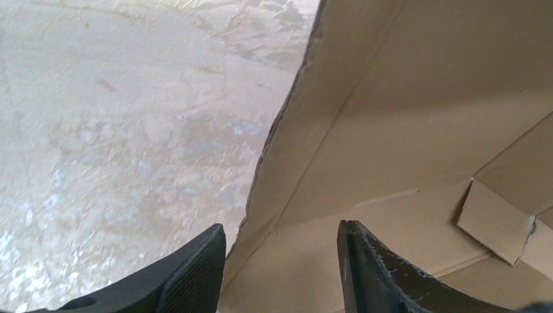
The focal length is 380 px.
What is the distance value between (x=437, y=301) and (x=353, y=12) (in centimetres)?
7.4

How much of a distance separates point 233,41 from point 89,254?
0.186 meters

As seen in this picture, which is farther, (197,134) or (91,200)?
(197,134)

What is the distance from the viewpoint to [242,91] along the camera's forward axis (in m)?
0.282

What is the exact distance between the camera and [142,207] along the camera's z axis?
221mm

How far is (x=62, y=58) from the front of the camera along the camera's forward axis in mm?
252

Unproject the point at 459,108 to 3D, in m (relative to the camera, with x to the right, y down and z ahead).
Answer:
(0.092, -0.024, 0.182)

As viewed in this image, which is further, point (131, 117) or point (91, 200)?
point (131, 117)

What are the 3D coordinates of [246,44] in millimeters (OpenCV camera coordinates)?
(-23, -89, 306)

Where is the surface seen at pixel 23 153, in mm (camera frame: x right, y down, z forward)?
(-139, -2, 217)

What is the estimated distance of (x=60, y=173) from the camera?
21.7 centimetres

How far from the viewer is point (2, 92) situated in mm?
230

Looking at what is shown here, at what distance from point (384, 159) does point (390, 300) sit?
127mm

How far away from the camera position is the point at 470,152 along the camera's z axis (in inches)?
9.52

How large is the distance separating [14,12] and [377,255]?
0.915 feet

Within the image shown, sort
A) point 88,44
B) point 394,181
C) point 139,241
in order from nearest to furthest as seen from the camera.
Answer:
1. point 139,241
2. point 394,181
3. point 88,44

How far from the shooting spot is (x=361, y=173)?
0.678 feet

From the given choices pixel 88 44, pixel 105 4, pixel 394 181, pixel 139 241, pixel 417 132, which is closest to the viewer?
pixel 417 132

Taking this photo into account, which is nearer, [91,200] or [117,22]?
[91,200]

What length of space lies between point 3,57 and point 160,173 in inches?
4.68

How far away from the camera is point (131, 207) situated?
0.719ft

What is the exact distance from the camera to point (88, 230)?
20.7 centimetres

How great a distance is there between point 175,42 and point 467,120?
210mm
